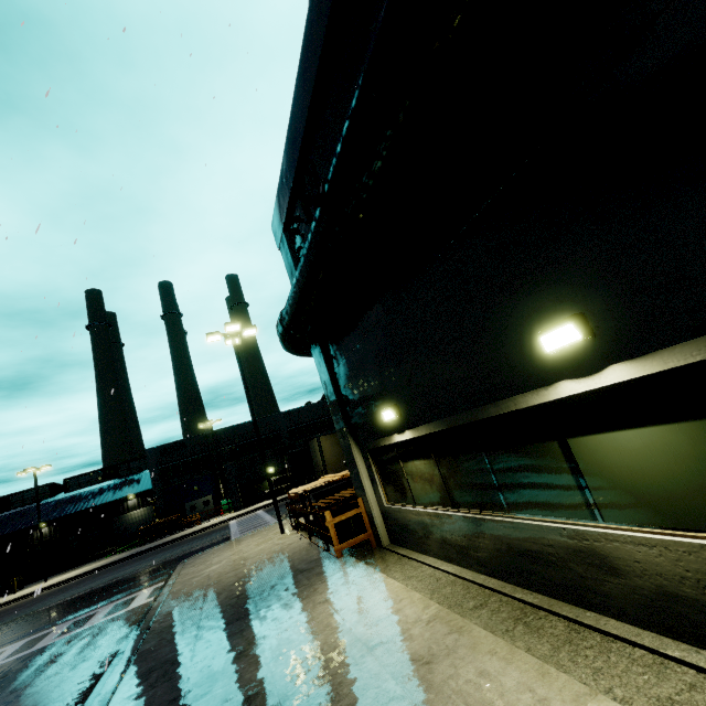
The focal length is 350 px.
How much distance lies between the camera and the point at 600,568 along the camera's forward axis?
4.02 metres

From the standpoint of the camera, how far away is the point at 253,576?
10.5 meters

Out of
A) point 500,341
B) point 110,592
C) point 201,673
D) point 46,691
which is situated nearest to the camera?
point 500,341

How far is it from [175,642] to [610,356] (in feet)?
31.5

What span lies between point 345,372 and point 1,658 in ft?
50.8

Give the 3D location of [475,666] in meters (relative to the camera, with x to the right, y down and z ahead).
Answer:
(1.35, 3.45, 3.88)

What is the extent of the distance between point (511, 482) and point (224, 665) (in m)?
5.51

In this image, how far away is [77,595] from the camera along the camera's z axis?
19.8 m

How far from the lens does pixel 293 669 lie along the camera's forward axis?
5.02m

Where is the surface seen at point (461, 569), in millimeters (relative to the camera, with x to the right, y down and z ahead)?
(2006, 4001, 6516)

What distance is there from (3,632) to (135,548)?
21666mm

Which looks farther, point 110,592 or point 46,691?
point 110,592

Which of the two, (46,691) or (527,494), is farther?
(46,691)

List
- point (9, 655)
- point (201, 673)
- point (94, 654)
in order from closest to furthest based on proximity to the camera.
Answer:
point (201, 673) < point (94, 654) < point (9, 655)

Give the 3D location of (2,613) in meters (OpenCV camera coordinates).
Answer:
(-22.31, 16.62, 22.48)

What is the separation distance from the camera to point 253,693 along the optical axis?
4.77 metres

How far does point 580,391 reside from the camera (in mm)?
3809

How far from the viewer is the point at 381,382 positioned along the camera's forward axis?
8031mm

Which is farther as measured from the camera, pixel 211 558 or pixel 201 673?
pixel 211 558

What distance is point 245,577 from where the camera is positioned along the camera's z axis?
10.6 meters

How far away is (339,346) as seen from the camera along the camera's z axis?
32.5 ft

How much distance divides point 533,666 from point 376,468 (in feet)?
19.7

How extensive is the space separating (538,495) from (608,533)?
96 cm
